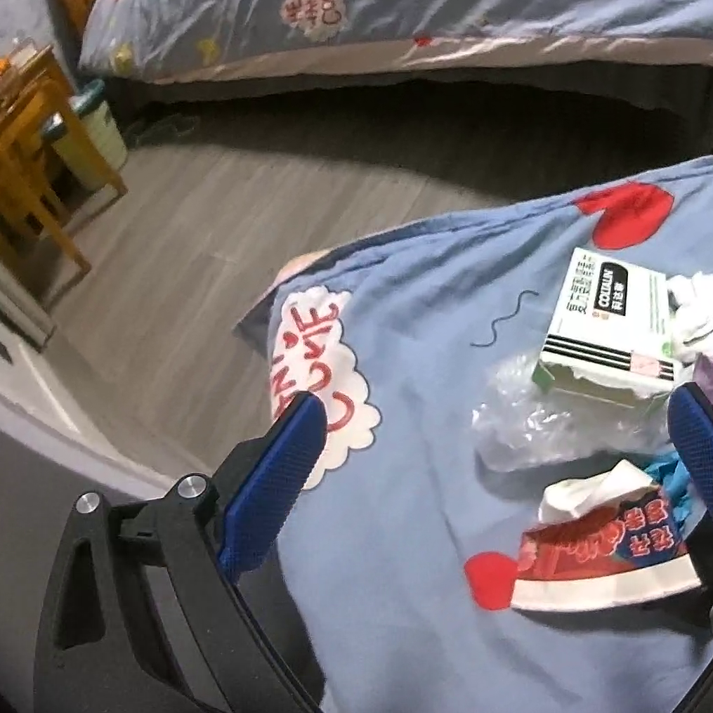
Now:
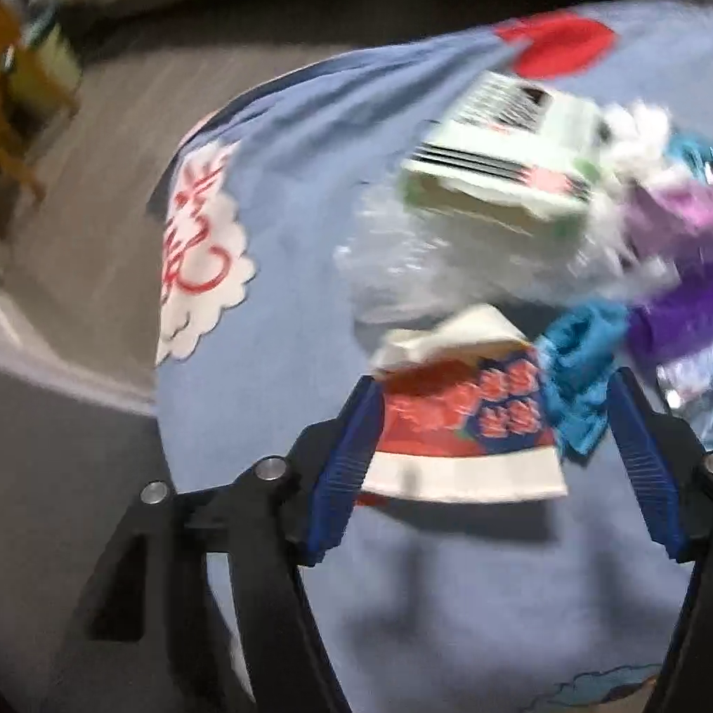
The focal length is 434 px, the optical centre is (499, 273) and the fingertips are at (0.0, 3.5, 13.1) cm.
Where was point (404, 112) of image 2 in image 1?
[503, 279]
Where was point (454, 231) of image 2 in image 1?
[573, 405]
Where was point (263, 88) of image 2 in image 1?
[364, 241]
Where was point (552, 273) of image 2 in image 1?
[645, 432]
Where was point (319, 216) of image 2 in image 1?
[437, 373]
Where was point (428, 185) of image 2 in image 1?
[559, 373]
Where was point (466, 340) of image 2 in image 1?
[614, 493]
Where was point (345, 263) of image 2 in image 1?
[478, 425]
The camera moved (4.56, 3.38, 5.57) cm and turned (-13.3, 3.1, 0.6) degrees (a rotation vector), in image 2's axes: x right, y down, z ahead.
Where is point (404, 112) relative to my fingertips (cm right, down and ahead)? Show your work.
Same point in image 1: (503, 279)
Lens distortion: too large to triangulate
Depth ~ 25.7 cm
Right of the camera ~ -6.0 cm
Down from the camera ~ -10.2 cm
From the fingertips = (right, down, depth) - fingertips = (-6.0, -10.2, 25.7) - (0.0, 3.5, 13.1) = (-6.0, -13.7, 12.6) cm
Would the fingertips close on that exact spot? no
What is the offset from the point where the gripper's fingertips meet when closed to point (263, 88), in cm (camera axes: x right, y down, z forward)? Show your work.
Same point in image 1: (364, 241)
Lens distortion: too large to triangulate
Depth ~ 25.6 cm
Right of the camera ~ -16.9 cm
Down from the camera ~ -13.2 cm
From the fingertips = (right, down, depth) - fingertips = (-16.9, -13.2, 25.6) - (0.0, 3.5, 13.1) = (-16.9, -16.7, 12.5) cm
Would the fingertips close on that exact spot? no
